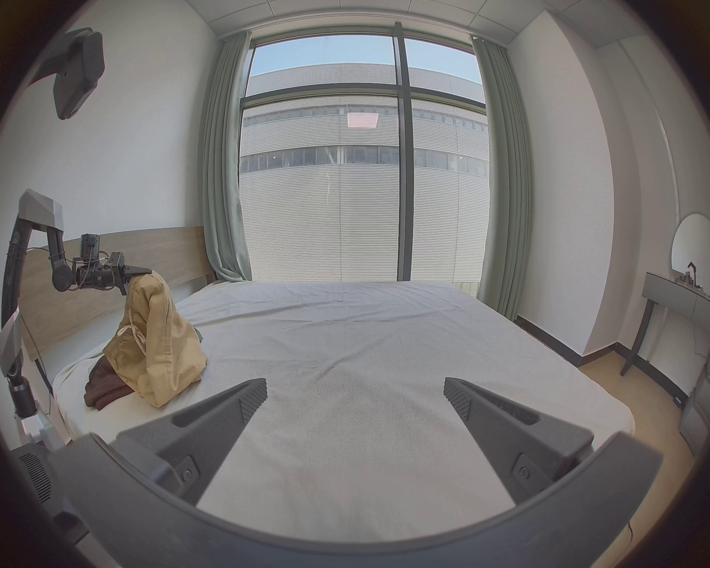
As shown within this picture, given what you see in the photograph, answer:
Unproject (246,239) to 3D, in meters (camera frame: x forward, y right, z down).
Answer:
(1.494, -0.941, -0.387)

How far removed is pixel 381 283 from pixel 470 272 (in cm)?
82.4

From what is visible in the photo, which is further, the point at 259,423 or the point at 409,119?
the point at 409,119

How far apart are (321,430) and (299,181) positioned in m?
1.611

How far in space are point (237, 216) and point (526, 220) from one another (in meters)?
2.380

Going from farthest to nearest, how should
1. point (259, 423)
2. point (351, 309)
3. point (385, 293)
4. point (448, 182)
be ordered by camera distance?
point (448, 182) → point (385, 293) → point (351, 309) → point (259, 423)

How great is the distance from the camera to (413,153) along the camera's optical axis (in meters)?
1.293

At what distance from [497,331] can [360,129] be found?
1.692 meters

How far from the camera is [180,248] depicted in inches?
40.98

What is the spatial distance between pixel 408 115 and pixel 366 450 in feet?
6.174

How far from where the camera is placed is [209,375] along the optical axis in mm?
449

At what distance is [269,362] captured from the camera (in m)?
0.538

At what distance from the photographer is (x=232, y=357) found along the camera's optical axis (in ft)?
1.785

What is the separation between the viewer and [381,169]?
4.636 ft

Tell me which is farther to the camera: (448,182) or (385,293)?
(448,182)

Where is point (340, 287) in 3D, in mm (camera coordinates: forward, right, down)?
(1303, -101, 24)

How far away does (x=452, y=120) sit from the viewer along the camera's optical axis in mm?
1210

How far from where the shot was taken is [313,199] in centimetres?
145.4

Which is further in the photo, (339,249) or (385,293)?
(339,249)

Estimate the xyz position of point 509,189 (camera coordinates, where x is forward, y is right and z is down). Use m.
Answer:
(1.176, 1.229, -0.755)

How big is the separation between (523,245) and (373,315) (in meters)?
1.478

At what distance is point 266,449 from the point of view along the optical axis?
27.6cm

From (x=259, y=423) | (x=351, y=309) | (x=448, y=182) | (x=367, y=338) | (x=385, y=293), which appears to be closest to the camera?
(x=259, y=423)
